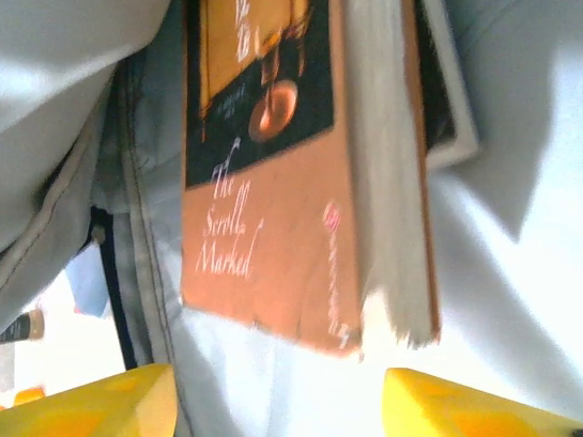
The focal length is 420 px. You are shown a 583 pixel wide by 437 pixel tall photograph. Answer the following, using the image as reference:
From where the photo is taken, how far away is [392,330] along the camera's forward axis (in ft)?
0.385

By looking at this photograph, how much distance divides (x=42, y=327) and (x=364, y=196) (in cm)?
54.2

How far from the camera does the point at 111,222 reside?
0.293 metres

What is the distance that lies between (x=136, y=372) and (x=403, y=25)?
115 millimetres

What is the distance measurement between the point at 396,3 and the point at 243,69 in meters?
0.072

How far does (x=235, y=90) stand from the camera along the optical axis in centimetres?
18.1

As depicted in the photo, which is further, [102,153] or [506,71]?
[102,153]

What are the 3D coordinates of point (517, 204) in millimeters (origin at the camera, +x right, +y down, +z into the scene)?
(73, -4, 137)

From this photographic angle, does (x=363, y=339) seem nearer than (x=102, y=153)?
Yes

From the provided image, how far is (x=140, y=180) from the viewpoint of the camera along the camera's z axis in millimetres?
301

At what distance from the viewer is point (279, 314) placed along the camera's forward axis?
148 millimetres

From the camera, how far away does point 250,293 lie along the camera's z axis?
0.167 m

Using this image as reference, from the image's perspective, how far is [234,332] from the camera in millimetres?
280

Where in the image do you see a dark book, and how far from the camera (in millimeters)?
(446, 95), 131 millimeters

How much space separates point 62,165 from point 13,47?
0.088 m

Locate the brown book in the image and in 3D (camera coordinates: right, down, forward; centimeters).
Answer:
[277, 189], at (-0.5, -1.0, 15.1)

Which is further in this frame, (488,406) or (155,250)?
(155,250)

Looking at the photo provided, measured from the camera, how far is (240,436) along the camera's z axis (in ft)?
0.892

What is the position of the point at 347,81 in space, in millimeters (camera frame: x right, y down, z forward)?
(16, -39, 121)
